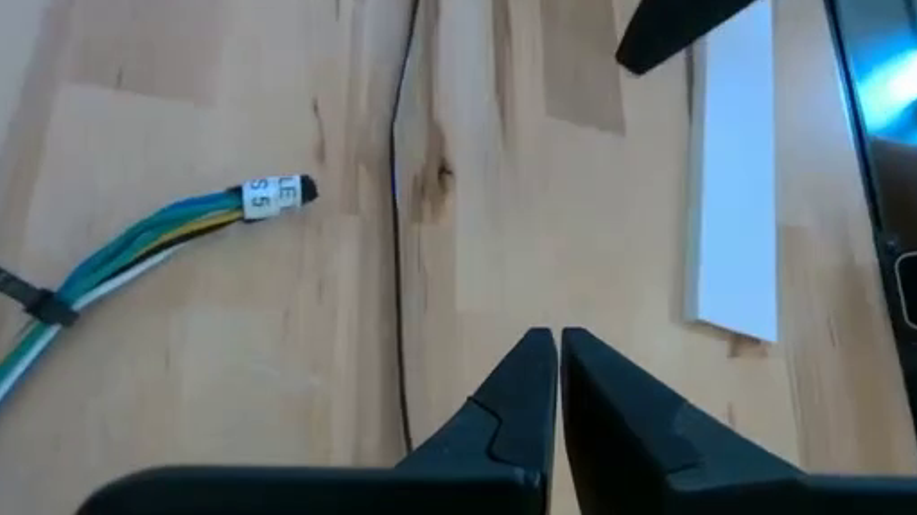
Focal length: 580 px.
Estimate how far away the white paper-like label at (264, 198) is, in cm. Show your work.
Physical size ≈ 1.7 cm
Opposite edges: (243, 198), (300, 198)
Size in pixels = 300 - 243 = 57 px
Distance from the camera = focal length · physical size / size in pixels = 580 · 1.7 / 57 = 17.3 cm
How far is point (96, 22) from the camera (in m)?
0.184
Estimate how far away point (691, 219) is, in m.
0.283
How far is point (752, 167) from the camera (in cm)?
30.7
